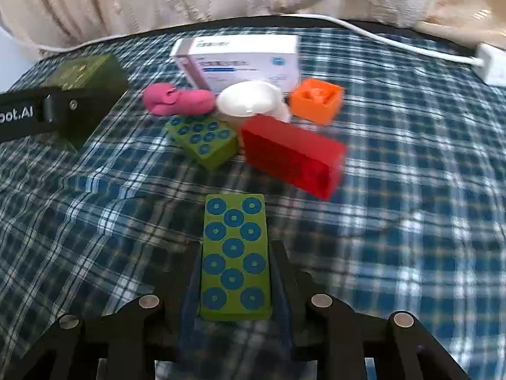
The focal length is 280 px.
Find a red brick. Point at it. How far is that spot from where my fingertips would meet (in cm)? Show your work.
Where the fingertips would meet: at (240, 253), depth ~ 12.9 cm
Red brick: at (294, 154), depth ~ 15.2 cm
Forward = object depth - fingertip depth = 15.2 - 12.9 = 2.3 cm
Right of the fingertips ~ 3.1 cm
Down from the fingertips ~ -4.9 cm
Distance = sqrt(forward**2 + right**2 + down**2) = sqrt(2.3**2 + 3.1**2 + (-4.9)**2) = 6.2 cm
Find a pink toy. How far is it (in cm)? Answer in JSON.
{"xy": [179, 100], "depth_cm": 19.8}
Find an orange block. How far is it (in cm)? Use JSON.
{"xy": [317, 100], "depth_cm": 19.6}
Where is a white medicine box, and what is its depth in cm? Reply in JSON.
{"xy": [241, 60], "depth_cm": 19.7}
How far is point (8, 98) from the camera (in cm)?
7.5
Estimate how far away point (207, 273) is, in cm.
10.7
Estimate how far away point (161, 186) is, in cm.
19.0
